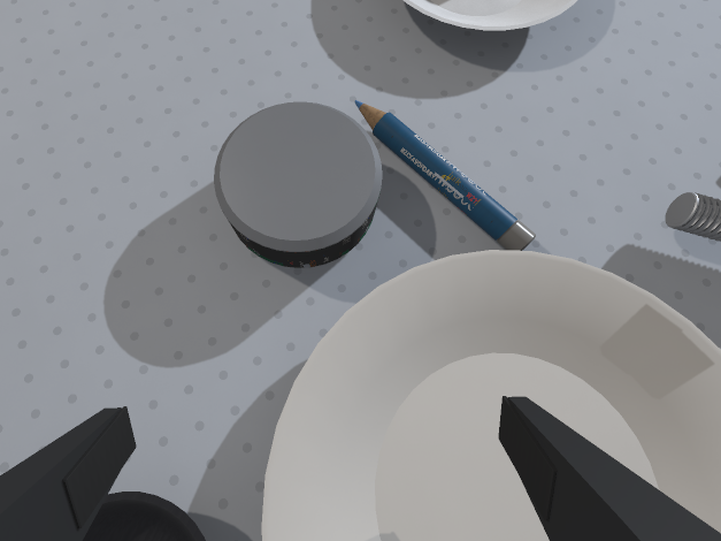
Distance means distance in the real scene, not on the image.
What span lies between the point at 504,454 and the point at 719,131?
0.24 meters

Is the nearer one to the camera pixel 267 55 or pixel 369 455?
pixel 369 455

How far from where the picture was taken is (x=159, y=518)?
165 mm

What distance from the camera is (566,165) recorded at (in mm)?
243

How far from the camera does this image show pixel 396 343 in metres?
0.19

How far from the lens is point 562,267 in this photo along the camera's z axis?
0.20 meters

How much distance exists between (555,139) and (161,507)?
0.29m

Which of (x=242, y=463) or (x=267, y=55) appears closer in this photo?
(x=242, y=463)

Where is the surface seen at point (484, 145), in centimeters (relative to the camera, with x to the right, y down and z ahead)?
(7.4, -7.6, 24.2)

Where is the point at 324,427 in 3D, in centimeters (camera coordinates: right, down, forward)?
(-1.7, 7.2, 17.5)

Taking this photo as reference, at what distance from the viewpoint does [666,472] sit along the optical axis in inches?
7.54

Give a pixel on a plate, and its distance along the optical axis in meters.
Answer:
[549,338], 0.203 meters

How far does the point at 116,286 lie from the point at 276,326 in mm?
91

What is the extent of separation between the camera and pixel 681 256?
0.23m

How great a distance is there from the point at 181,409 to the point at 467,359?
5.73 inches

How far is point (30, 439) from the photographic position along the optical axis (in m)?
0.17

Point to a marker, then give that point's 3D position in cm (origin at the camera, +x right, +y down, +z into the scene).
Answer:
(447, 180), at (4.7, -4.9, 21.7)

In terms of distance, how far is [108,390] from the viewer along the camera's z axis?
0.18 m

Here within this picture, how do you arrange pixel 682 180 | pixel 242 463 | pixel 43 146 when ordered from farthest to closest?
pixel 682 180, pixel 43 146, pixel 242 463

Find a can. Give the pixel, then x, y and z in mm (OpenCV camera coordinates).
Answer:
[299,183], at (-31, -42, 187)
